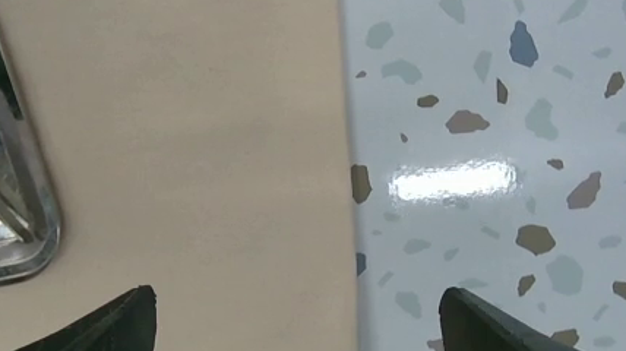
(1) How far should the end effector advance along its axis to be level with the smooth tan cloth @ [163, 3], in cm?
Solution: 18 centimetres
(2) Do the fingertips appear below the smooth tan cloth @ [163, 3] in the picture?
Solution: yes
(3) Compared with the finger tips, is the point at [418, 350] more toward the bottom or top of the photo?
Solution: bottom
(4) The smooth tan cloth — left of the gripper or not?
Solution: yes
